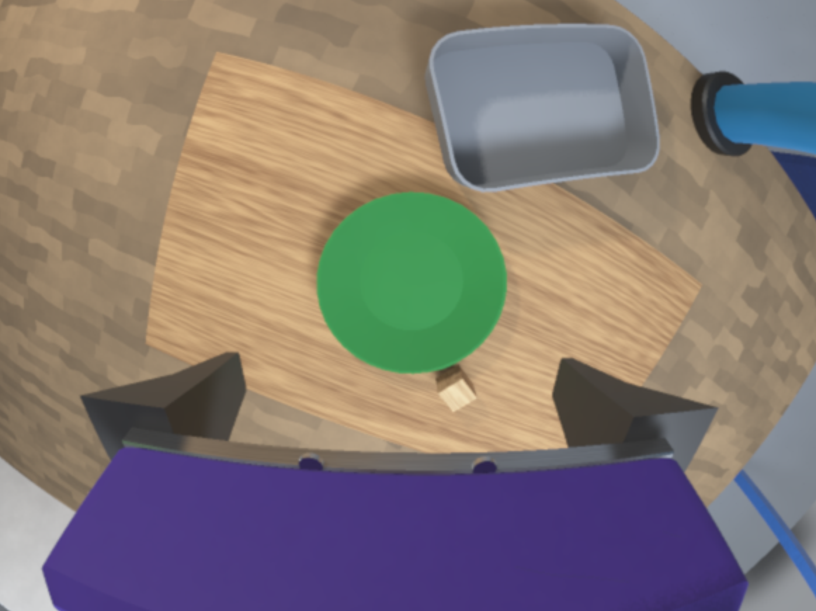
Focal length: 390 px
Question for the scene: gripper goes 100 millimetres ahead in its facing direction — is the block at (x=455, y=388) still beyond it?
yes
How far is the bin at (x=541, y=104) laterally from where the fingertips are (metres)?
0.117 metres to the right
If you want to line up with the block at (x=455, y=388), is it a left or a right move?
right
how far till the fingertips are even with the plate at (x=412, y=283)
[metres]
0.222 metres
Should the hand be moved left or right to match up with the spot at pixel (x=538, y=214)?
right
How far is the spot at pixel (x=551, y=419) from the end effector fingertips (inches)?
13.6 inches
